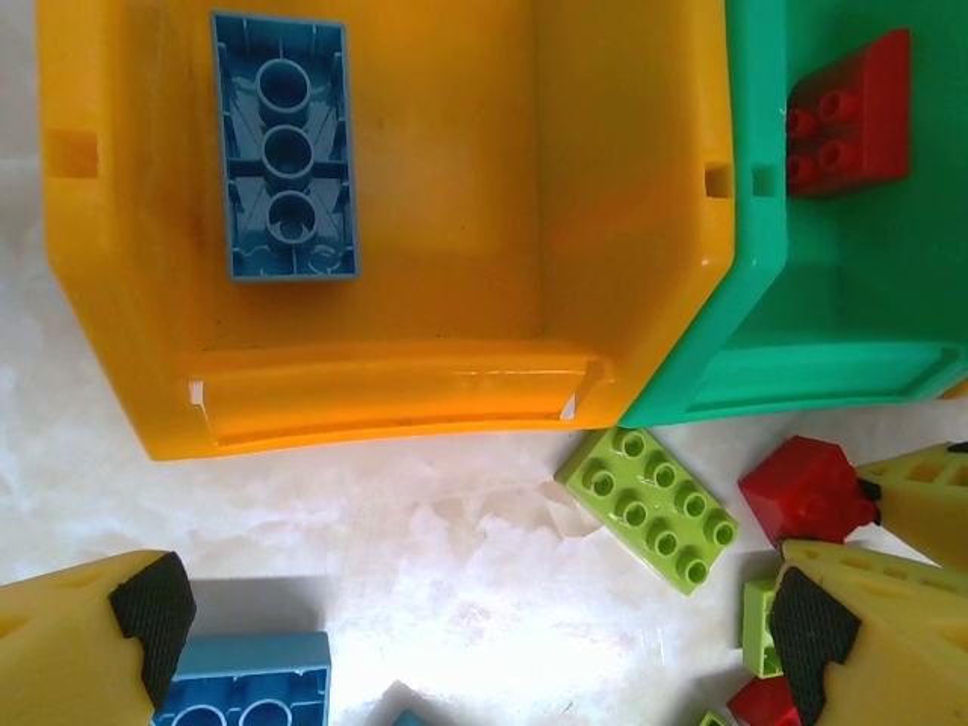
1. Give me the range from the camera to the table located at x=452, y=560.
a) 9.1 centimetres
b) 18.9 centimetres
b) 18.9 centimetres
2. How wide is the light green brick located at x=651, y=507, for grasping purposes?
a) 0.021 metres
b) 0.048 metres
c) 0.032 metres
c) 0.032 metres
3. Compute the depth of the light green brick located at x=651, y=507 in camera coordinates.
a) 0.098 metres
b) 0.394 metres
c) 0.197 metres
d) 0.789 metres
c) 0.197 metres
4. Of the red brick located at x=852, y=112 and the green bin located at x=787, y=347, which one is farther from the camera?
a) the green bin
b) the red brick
b) the red brick
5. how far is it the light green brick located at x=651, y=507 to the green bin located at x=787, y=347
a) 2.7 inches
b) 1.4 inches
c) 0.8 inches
a) 2.7 inches
